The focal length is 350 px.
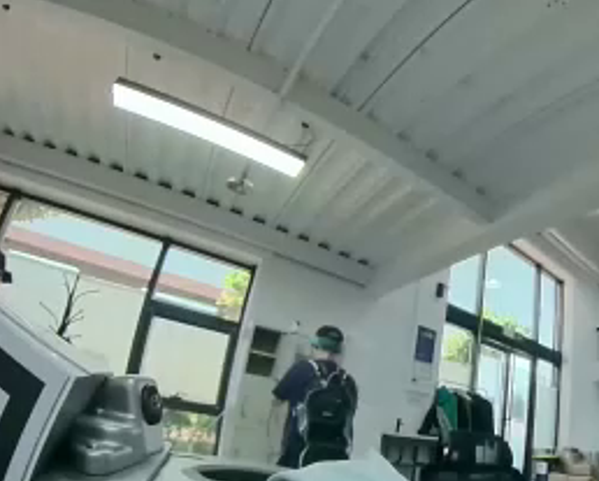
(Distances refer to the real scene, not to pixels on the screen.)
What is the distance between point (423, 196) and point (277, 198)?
1330mm

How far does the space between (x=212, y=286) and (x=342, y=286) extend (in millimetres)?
1375

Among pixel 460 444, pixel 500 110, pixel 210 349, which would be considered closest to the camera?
pixel 460 444

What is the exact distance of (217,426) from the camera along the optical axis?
338.5 centimetres

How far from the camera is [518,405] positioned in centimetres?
438.8

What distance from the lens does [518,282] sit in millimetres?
5313

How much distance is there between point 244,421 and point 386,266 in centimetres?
213.5

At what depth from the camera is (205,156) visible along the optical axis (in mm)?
3211

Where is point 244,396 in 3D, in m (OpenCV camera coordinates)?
(-0.521, 1.231, 2.910)

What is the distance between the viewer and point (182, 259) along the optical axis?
3963 mm

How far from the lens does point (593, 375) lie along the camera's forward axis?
4.882 meters

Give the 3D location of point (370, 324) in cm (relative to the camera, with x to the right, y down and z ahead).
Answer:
(76.9, 93.8, 398.8)

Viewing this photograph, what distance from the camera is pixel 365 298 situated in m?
4.101

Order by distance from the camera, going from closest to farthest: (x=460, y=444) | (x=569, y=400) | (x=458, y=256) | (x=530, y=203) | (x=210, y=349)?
(x=460, y=444) < (x=530, y=203) < (x=458, y=256) < (x=210, y=349) < (x=569, y=400)

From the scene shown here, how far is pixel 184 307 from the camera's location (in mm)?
3787

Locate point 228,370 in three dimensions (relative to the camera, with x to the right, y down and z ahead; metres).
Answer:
(-0.777, 1.252, 3.651)

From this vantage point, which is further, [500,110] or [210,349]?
[210,349]

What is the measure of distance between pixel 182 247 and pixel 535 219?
11.030ft

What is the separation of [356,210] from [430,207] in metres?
0.678

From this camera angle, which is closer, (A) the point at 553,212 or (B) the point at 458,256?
(A) the point at 553,212

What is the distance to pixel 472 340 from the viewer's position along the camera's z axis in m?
4.566

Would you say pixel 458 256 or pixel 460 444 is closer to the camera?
pixel 460 444

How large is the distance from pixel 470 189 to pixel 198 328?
287.4 cm
